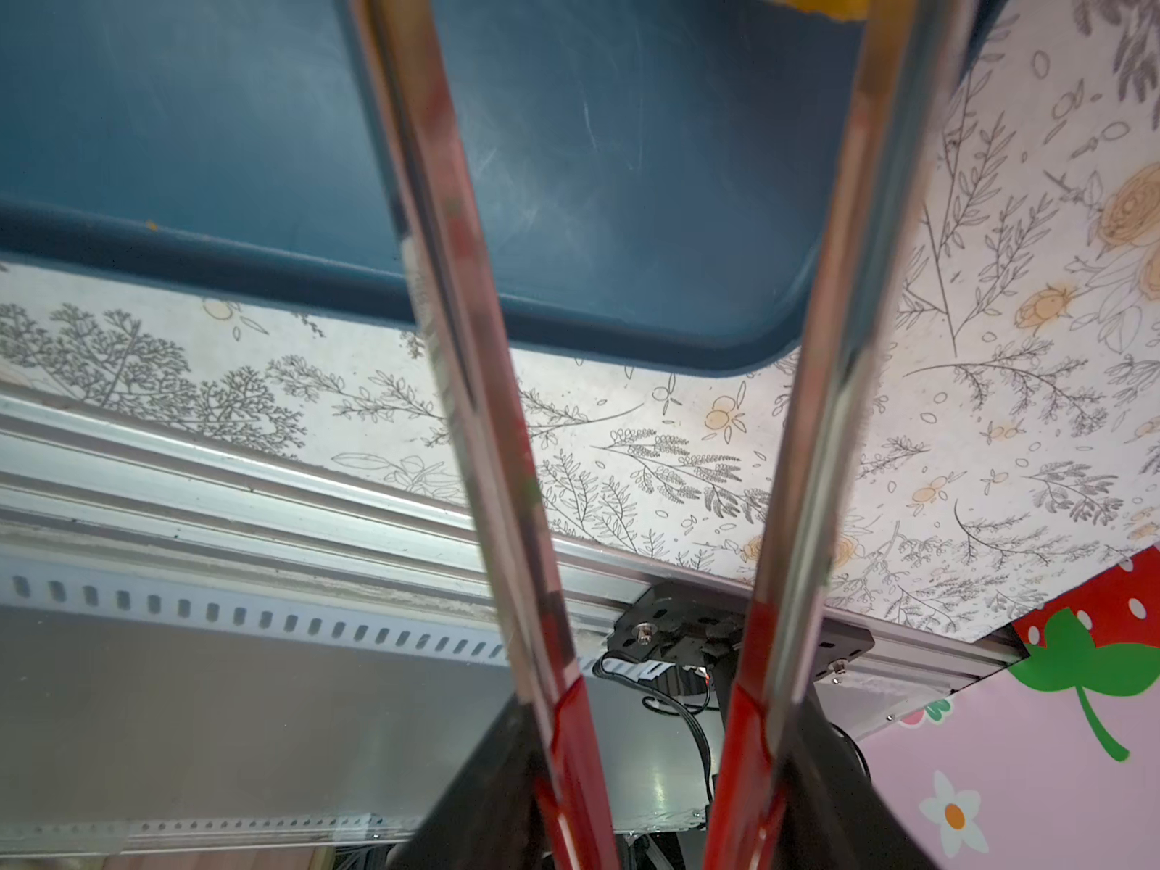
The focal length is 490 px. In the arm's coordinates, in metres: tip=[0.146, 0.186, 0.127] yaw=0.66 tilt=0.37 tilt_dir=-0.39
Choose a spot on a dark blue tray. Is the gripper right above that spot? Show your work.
Dark blue tray: pixel (167, 155)
Where the gripper would land: (595, 363)
Gap right in the picture ≈ -0.099 m
Gap up in the picture ≈ 0.063 m
Picture right, in the arm's axes = (cos(yaw), sin(yaw)) = (cos(0.66), sin(0.66)) = (0.790, 0.613)
Picture up, in the arm's axes = (-sin(yaw), cos(yaw)) = (-0.613, 0.790)
Move = gap right × picture right + gap up × picture up = -0.099 × (0.790, 0.613) + 0.063 × (-0.613, 0.790) = (-0.117, -0.011) m
Goal = tip + move = (0.146, 0.186) + (-0.117, -0.011) = (0.029, 0.175) m
Distance to move = √((-0.117)² + (-0.011)²) = 0.118 m
Lined up (within 0.02 m)? 0.118 ≥ 0.02, so no
